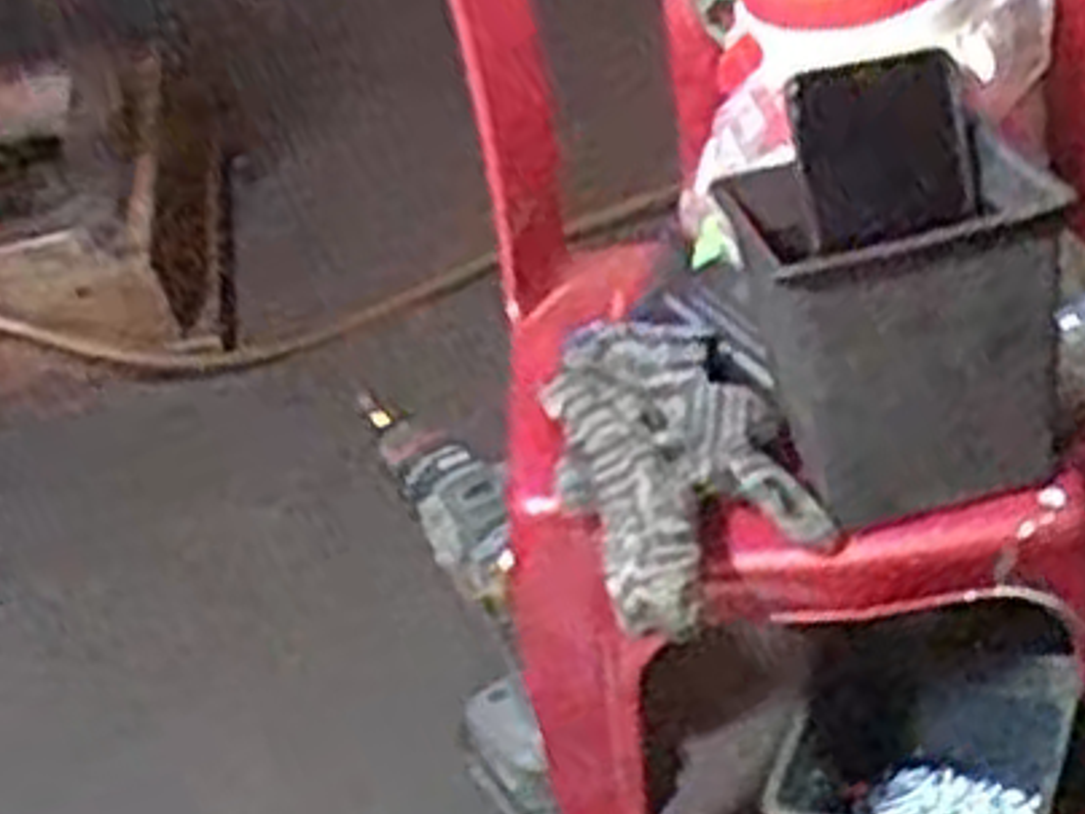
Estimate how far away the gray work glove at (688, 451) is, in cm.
80.6
